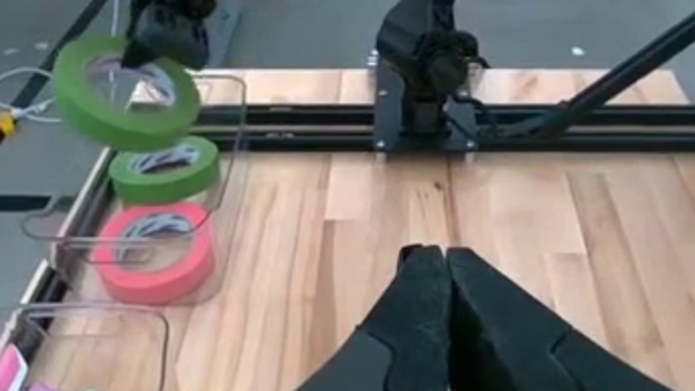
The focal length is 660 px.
Prompt: Check which of the point at column 57, row 189 and the point at column 663, row 177 is farther from the camera.
Response: the point at column 57, row 189

Prompt: is the camera less than 100 cm away from the point at column 173, row 343
True or false?
Response: true

Prompt: Depth reading at the point at column 25, row 100? Answer in centimeters.
Response: approx. 247 cm

Prompt: Quick one: depth of the point at column 39, row 1? Answer in centimeters.
Response: approx. 304 cm

Prompt: What distance is the point at column 88, row 369 from the camera at? Answer in centimeters.
Response: approx. 60 cm

